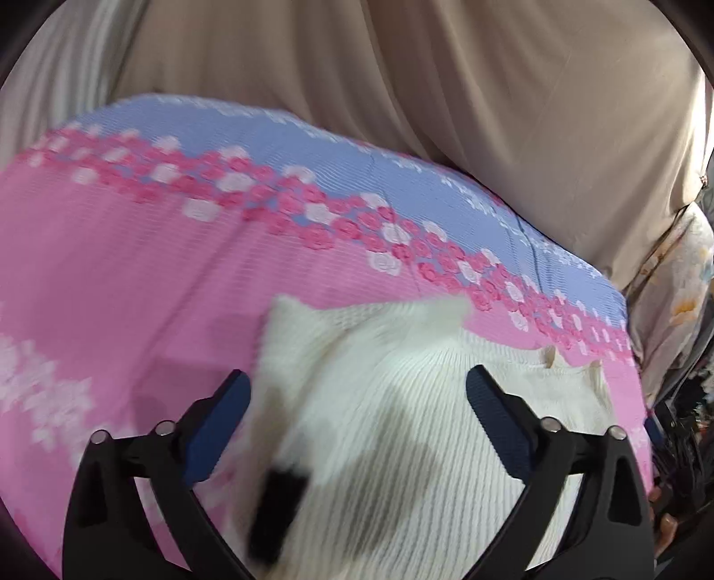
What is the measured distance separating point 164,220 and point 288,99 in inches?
17.24

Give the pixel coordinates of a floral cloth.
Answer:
(673, 285)

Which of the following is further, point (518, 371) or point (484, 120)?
point (484, 120)

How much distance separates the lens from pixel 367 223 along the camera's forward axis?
12.11 inches

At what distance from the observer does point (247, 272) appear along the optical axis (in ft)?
0.675

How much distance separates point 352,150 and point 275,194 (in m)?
0.184

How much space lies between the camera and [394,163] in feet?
1.323

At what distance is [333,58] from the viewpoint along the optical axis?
1.255ft

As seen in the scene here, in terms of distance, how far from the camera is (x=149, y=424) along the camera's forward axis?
113 mm

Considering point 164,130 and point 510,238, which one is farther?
point 510,238

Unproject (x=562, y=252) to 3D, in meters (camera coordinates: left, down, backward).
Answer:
(-0.498, -0.094, -0.516)

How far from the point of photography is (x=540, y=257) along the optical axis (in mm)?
464

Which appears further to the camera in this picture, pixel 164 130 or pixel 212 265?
pixel 164 130

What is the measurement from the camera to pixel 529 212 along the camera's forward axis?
1.739ft

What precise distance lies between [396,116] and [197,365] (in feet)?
1.809

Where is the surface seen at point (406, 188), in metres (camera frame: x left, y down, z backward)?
(-0.077, -0.155, -0.387)

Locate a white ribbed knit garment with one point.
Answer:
[393,401]

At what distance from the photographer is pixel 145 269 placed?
6.58 inches

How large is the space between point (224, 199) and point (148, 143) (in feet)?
0.609

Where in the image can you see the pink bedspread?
[111,277]
